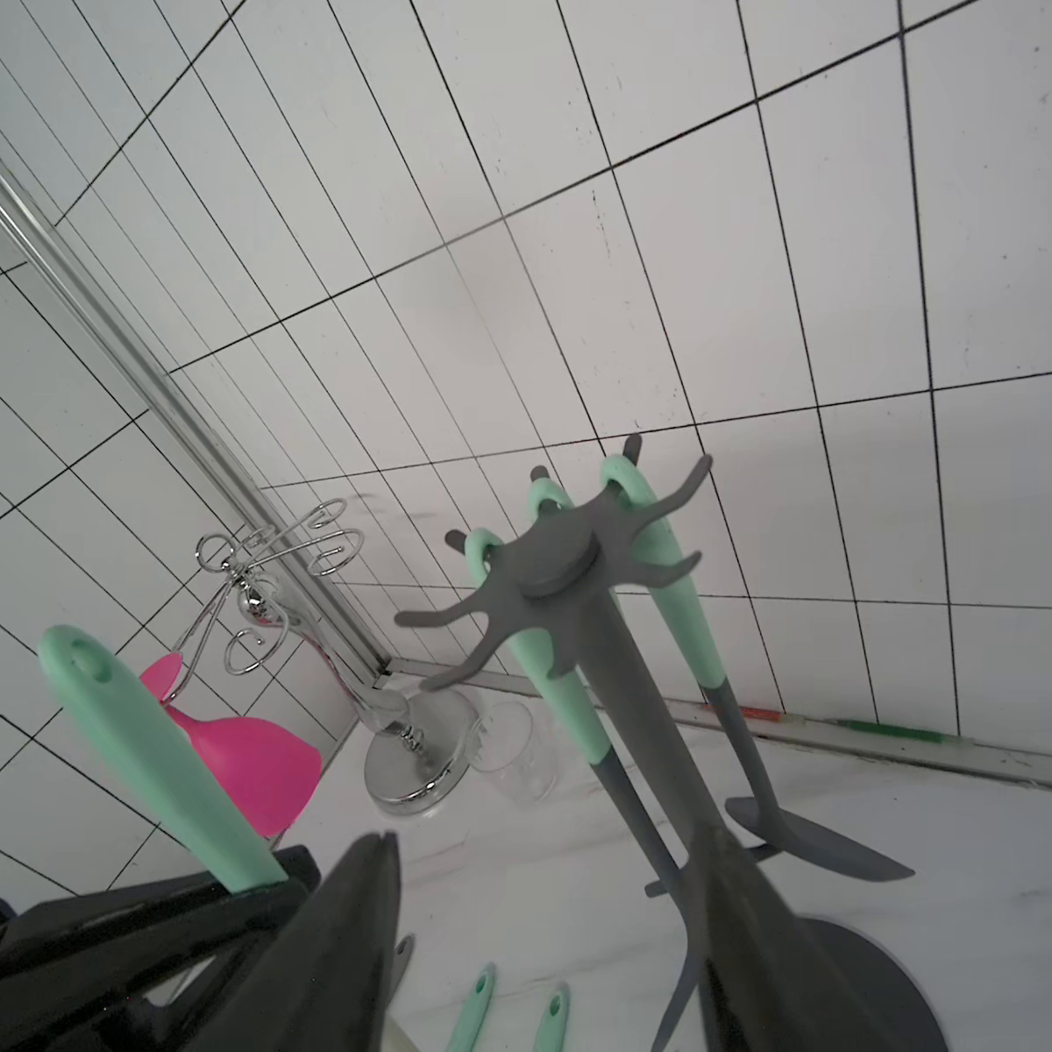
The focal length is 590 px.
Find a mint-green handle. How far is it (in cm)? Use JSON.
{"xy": [120, 717], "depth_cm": 16.1}
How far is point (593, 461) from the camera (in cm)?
47.4
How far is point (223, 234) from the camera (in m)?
0.496
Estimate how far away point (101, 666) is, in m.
0.159
